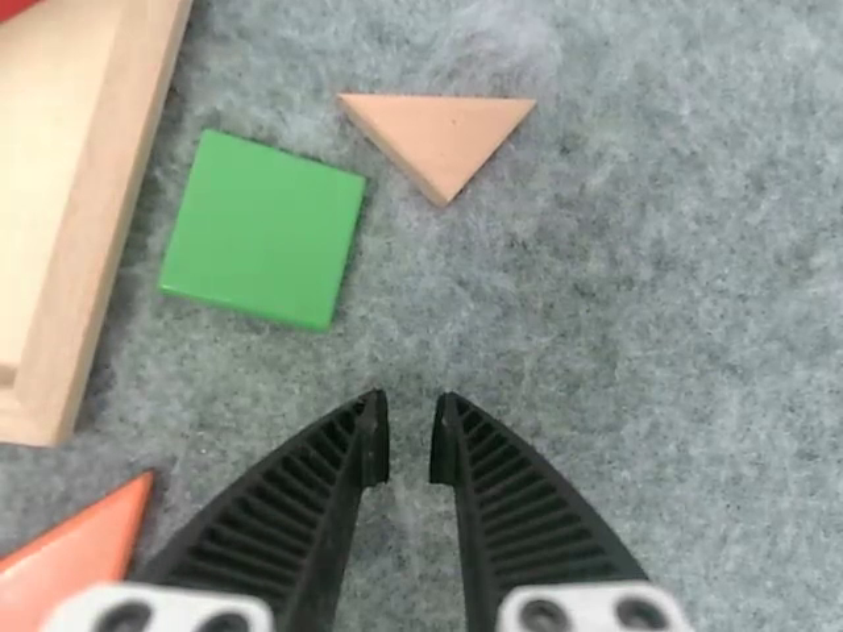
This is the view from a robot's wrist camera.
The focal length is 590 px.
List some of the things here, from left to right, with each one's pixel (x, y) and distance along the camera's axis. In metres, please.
- wooden tray: [83, 83], 0.118 m
- orange triangle block: [94, 545], 0.110 m
- green square block: [261, 231], 0.120 m
- orange triangle block: [440, 142], 0.133 m

